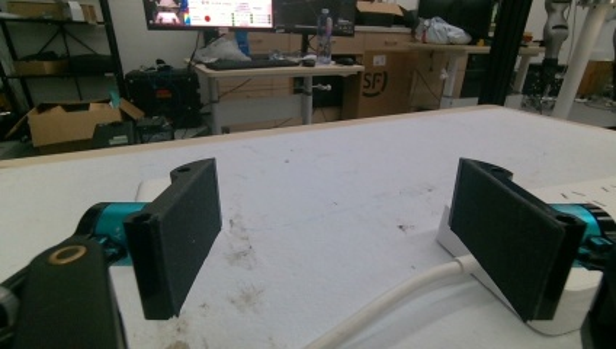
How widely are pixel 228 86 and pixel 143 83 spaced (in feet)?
2.236

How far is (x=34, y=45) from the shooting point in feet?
7.777

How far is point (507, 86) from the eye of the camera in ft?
4.486

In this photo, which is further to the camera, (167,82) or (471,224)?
(167,82)

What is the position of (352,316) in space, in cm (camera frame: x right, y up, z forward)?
(2.2, -7.1, 15.7)

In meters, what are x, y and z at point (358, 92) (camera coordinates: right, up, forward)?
(0.421, 0.692, 2.662)

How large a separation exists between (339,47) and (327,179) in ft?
7.886

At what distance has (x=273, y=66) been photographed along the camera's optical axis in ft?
4.825

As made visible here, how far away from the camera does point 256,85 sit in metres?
2.430

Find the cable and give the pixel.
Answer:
[392,298]

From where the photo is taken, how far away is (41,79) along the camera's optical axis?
2.405 meters

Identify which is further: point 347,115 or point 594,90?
point 594,90

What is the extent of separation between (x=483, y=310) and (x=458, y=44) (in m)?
2.388

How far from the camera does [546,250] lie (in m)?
0.067

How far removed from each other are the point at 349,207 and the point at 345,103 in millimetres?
2704

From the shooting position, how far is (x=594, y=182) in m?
0.249

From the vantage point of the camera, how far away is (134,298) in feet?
0.554

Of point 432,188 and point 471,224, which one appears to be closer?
point 471,224
